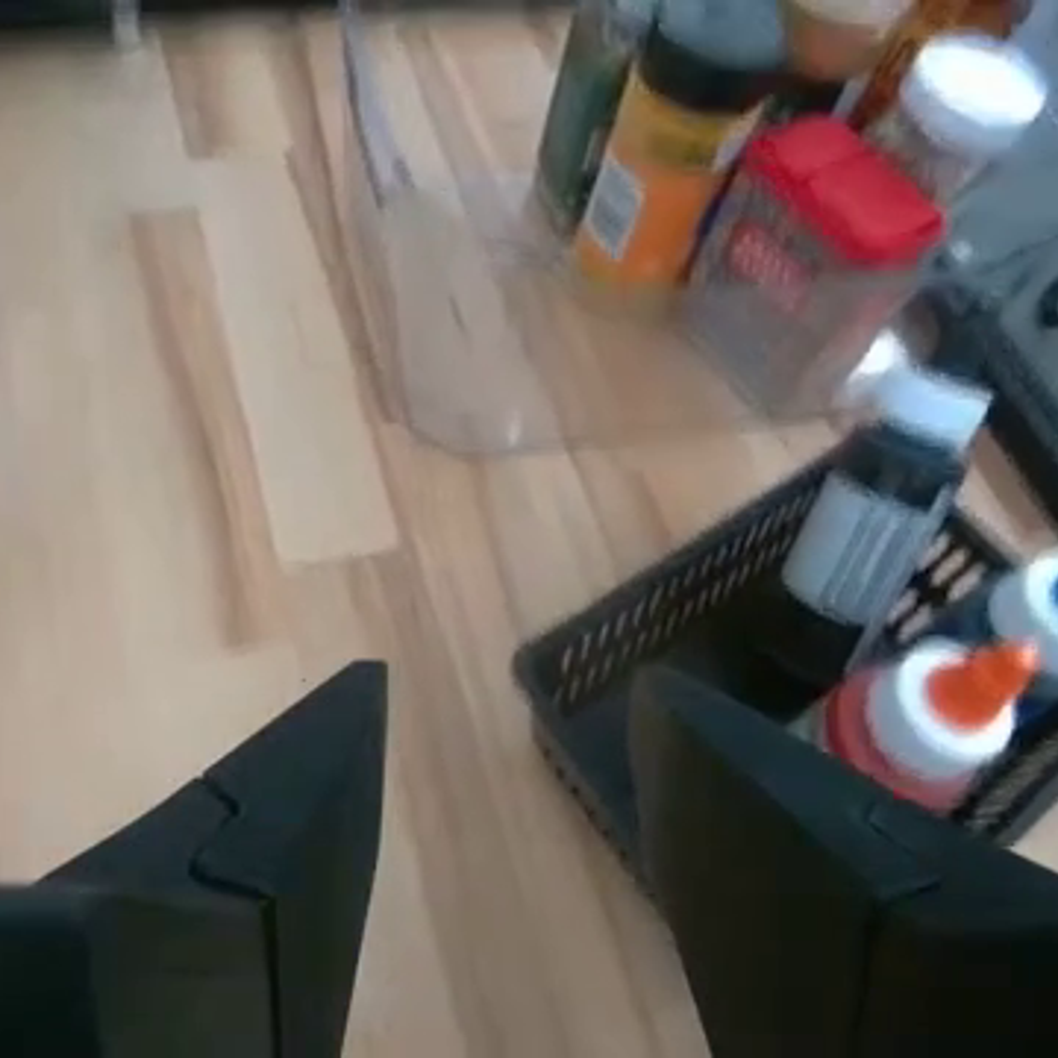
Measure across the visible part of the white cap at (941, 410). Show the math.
Actual size ≈ 2.8 cm
Endpoints: (880, 385), (978, 425)
Size in the image = √((978 − 880)² + (425 − 385)²) = 106 px
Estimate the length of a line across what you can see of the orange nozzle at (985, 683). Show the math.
Actual size ≈ 2.4 cm
Endpoints: (935, 711), (1036, 657)
Size in the image = √((1036 − 935)² + (711 − 657)²) = 115 px
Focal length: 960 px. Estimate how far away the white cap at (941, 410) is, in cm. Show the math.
Distance from the camera = focal length × actual size / size in the image = 960 × 2.8 / 106 = 25.4 cm
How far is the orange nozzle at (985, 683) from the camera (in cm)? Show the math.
Distance from the camera = focal length × actual size / size in the image = 960 × 2.4 / 115 = 20.0 cm
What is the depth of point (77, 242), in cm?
37.8
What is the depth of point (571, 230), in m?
0.41
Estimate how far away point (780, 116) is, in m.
0.34
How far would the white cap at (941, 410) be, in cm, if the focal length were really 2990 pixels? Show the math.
Distance from the camera = focal length × actual size / size in the image = 2990 × 2.8 / 106 = 79.0 cm
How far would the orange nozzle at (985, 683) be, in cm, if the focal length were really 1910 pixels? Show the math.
Distance from the camera = focal length × actual size / size in the image = 1910 × 2.4 / 115 = 39.9 cm
